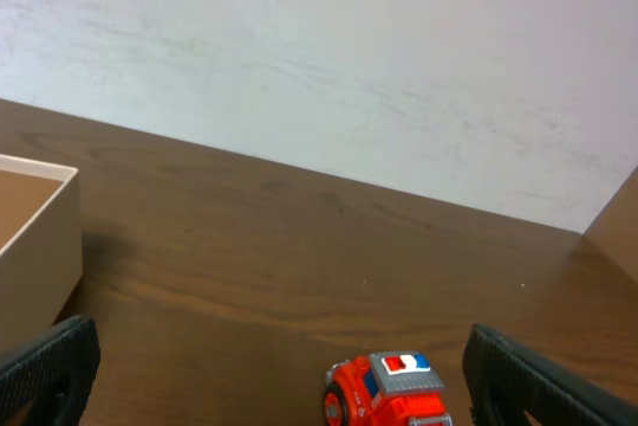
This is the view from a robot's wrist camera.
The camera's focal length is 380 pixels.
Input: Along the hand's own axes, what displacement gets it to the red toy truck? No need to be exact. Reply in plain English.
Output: 6 cm to the right, 11 cm down and 9 cm forward in the gripper frame.
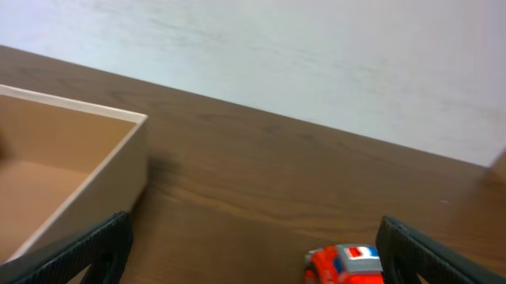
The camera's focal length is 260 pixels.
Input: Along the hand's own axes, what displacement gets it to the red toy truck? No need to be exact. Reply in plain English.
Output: 8 cm to the right, 12 cm down and 9 cm forward in the gripper frame.
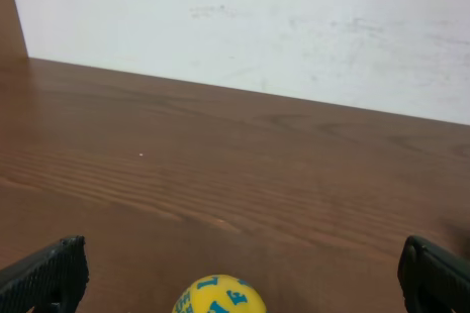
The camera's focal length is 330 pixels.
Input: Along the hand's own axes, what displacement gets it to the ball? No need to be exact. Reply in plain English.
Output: 1 cm to the left, 10 cm down and 6 cm forward in the gripper frame.
